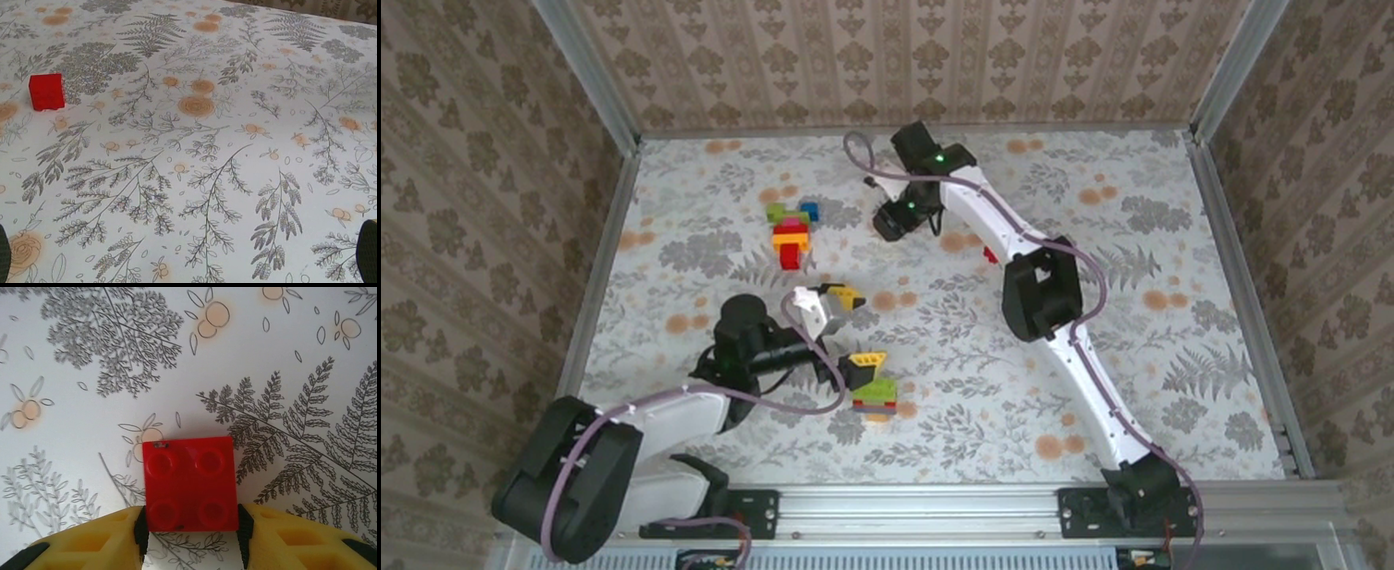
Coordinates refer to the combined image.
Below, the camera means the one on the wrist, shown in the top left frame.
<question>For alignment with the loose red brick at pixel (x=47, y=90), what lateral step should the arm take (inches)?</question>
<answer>left: 5.2 inches</answer>
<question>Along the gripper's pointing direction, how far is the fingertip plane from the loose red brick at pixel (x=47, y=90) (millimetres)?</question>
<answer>265 millimetres</answer>
